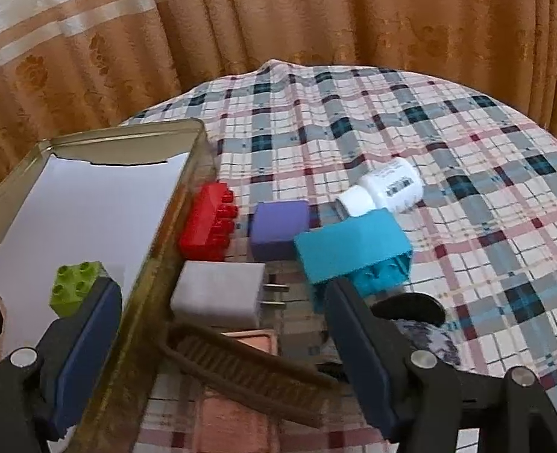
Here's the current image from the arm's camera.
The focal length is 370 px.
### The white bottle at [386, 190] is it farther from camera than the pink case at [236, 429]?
yes

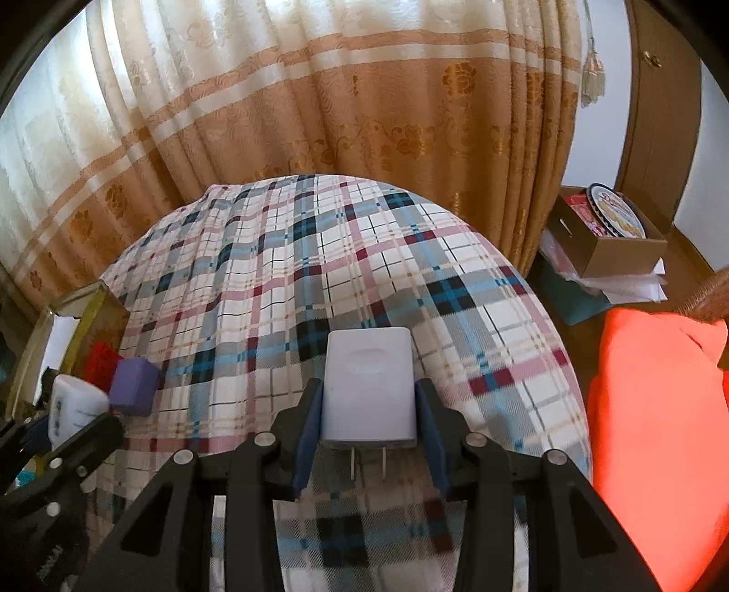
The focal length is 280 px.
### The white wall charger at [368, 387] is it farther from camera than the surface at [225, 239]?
no

